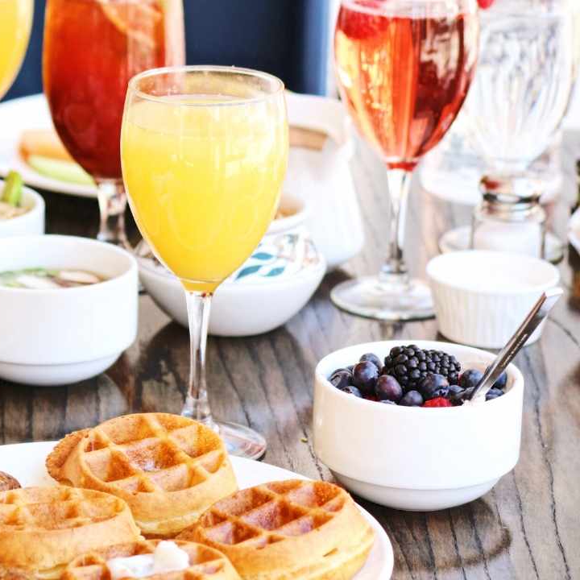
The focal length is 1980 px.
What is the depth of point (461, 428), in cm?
91.5
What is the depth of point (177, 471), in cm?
90.0
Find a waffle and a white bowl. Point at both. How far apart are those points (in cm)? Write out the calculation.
Waffle: pixel (287, 532), depth ≈ 84.3 cm
White bowl: pixel (415, 437), depth ≈ 91.7 cm
Gap in the image plane ≈ 7.6 cm
Depth gap = 91.7 - 84.3 = 7.4 cm
Straight-line distance = sqrt(gap in the image plane^2 + depth gap^2) = sqrt(7.6^2 + 7.4^2) = 10.6 cm
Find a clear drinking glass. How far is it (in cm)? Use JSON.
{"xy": [205, 190], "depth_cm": 96.2}
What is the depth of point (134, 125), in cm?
97.4
